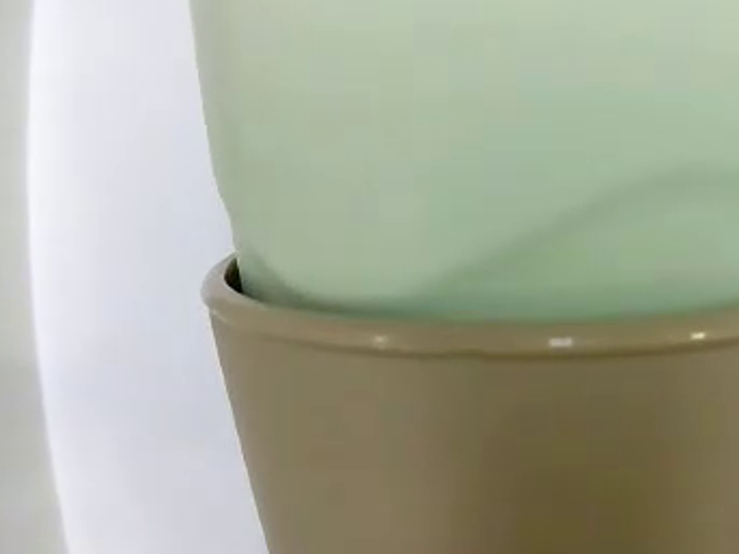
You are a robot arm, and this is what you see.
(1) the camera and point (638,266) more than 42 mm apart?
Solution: Yes.
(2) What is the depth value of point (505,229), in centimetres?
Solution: 6.1 cm.
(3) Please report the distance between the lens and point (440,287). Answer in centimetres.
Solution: 6.4 cm.
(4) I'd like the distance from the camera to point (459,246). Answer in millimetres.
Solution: 62 mm.
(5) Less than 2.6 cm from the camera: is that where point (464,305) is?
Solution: No.
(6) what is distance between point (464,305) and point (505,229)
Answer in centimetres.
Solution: 0.7 cm.
